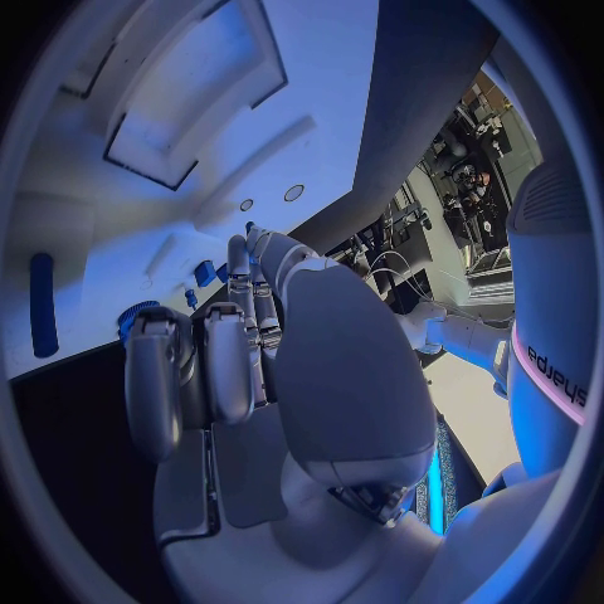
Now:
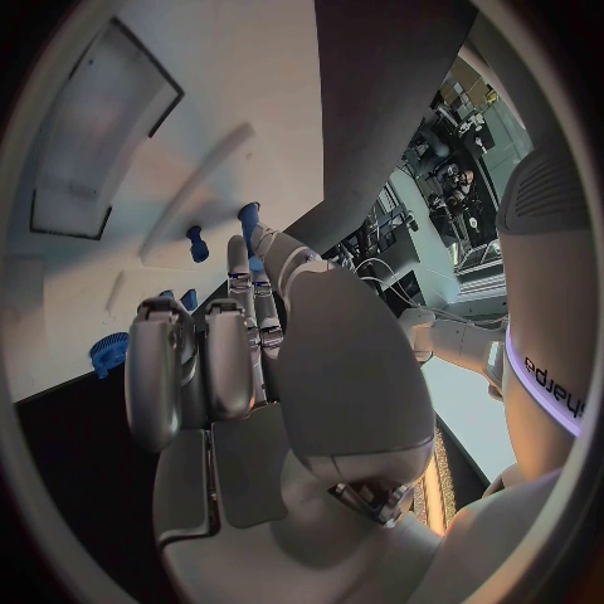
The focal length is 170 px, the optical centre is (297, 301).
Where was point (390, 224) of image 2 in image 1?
[404, 221]
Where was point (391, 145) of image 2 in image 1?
[415, 145]
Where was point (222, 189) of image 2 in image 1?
[279, 168]
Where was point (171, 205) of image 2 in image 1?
[235, 175]
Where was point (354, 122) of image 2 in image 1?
[387, 124]
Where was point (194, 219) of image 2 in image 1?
[250, 193]
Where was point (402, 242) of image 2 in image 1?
[415, 239]
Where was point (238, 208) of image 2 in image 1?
[286, 188]
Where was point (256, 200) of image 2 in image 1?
[301, 183]
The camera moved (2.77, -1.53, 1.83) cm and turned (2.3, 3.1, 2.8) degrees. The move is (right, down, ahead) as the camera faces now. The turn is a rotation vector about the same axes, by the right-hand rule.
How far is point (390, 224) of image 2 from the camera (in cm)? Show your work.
In image 1: (404, 221)
Lens distortion: too large to triangulate
Depth by eye ≈ 136.8 cm
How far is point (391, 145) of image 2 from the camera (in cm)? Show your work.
In image 1: (415, 145)
Lens distortion: too large to triangulate
Depth by eye ≈ 18.6 cm
